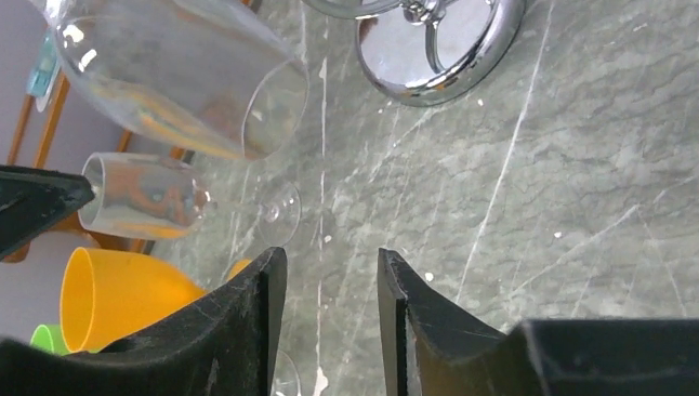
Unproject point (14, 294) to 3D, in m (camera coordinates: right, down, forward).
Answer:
(-0.497, 0.143, 0.689)

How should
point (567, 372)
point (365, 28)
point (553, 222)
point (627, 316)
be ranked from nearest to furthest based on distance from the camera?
point (567, 372), point (627, 316), point (553, 222), point (365, 28)

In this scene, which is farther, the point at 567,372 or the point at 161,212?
the point at 161,212

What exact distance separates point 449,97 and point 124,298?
11.69 inches

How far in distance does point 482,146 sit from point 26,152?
24.61 inches

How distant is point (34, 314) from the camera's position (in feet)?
2.314

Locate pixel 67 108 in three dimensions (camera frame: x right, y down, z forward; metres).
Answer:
(-0.433, -0.137, 0.717)

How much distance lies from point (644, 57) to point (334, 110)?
0.251 metres

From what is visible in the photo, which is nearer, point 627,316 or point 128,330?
point 627,316

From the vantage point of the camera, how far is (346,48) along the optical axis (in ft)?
1.437

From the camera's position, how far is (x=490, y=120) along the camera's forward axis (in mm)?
327

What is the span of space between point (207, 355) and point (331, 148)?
1.223ft

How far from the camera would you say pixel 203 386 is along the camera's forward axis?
6.5 centimetres

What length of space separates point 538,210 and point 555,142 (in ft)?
0.145

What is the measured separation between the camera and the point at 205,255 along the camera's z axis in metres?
0.565

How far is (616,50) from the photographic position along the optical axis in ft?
0.905

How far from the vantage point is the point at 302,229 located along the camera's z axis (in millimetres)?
449

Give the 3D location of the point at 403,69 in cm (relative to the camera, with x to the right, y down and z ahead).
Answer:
(4.1, -9.9, 36.3)

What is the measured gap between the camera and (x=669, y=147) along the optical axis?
0.251 meters

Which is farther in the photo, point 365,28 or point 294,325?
point 294,325

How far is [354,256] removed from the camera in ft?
1.309

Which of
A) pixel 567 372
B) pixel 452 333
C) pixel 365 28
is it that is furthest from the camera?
pixel 365 28

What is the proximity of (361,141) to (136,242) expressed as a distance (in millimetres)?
411
